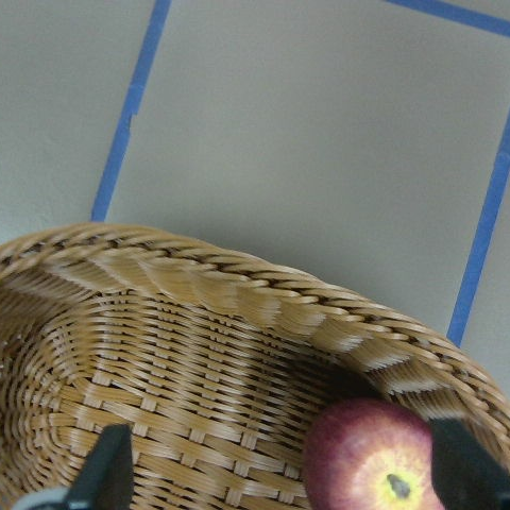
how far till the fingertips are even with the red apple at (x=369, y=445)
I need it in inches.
3.2 in.
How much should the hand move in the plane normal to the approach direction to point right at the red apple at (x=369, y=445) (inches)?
Right 2.0 in and down 1.7 in.
